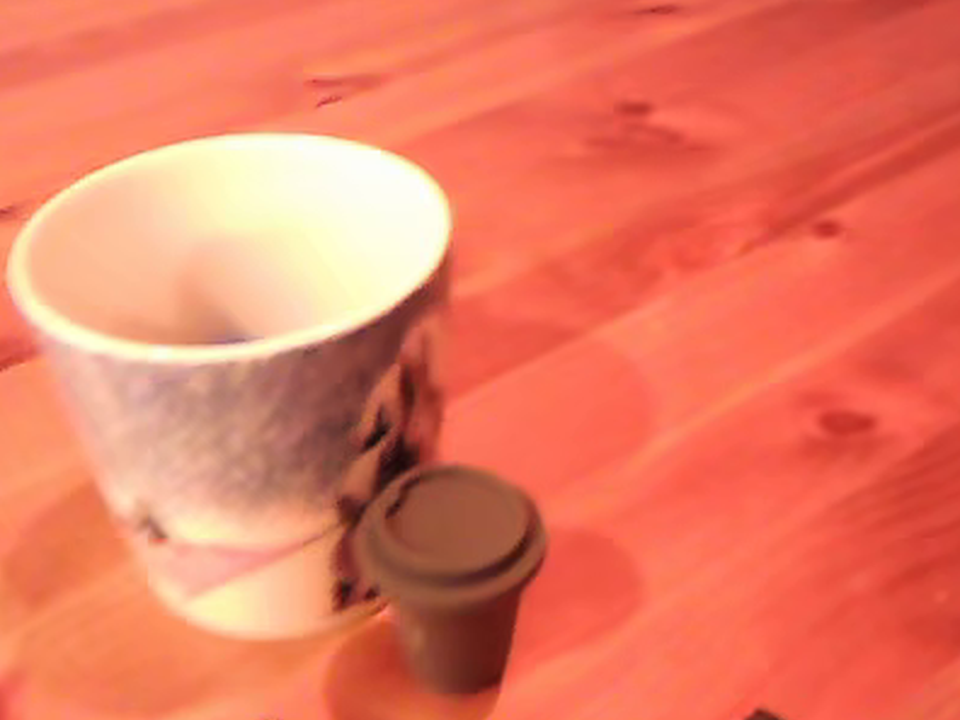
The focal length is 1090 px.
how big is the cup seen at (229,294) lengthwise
10.9 centimeters end to end.
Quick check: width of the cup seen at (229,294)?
I'd put it at 7.2 centimeters.
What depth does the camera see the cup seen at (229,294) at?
It's about 25.9 centimeters away.
